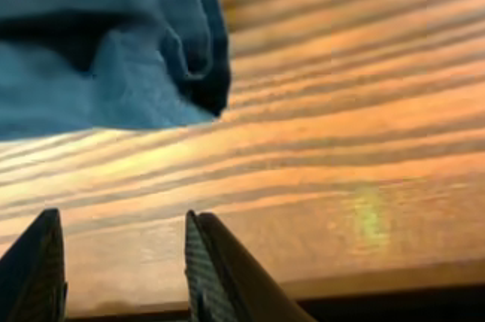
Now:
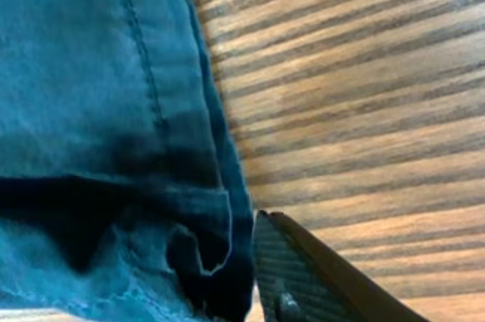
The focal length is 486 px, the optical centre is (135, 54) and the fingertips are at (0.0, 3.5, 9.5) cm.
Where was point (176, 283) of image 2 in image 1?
[166, 70]
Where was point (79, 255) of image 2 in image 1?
[82, 62]
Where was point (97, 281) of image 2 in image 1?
[101, 83]
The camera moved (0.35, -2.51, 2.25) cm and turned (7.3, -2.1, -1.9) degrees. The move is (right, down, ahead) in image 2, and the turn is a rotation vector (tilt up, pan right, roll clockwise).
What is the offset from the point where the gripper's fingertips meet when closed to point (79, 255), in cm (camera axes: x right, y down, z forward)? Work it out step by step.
Match in image 1: (82, 62)
Lens distortion: small
Without the rotation = (82, 62) rotated by (-7.3, 2.1, 1.9) degrees = (98, 123)
Parallax in y = 123 - 255 = -132 px
Pixels from centre = 123 - 54 = 69 px
Depth = (focal length * move down - pixels from centre * move ahead) / parallax = (486 * (-2.51) - 69 * 2.25) / (-132) = (-1219.86 - 155.25) / (-132) = -1375.11 / (-132) = 10.4 cm
Right of the camera = (x - centre x) * depth / focal length = (79 - 135) * 10.4 / 486 = -1.2 cm
Down from the camera = (y - centre y) * depth / focal length = (255 - 54) * 10.4 / 486 = 4.3 cm
Offset = (right, down, depth) - fingertips = (-1.2, 4.3, 10.4) - (0.0, 3.5, 9.5) = (-1.2, 0.8, 0.9) cm
Between the fingers? maybe
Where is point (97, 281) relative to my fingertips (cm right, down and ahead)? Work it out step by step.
Match in image 1: (101, 83)
Lens distortion: small
Without the rotation = (101, 83) rotated by (-7.3, 2.1, 1.9) degrees = (116, 145)
Parallax in y = 145 - 281 = -136 px
Pixels from centre = 145 - 54 = 91 px
Depth = (focal length * move down - pixels from centre * move ahead) / parallax = (486 * (-2.51) - 91 * 2.25) / (-136) = (-1219.86 - 204.75) / (-136) = -1424.61 / (-136) = 10.5 cm
Right of the camera = (x - centre x) * depth / focal length = (97 - 135) * 10.5 / 486 = -0.8 cm
Down from the camera = (y - centre y) * depth / focal length = (281 - 54) * 10.5 / 486 = 4.9 cm
Offset = (right, down, depth) - fingertips = (-0.8, 4.9, 10.5) - (0.0, 3.5, 9.5) = (-0.8, 1.4, 1.0) cm
Between the fingers? maybe
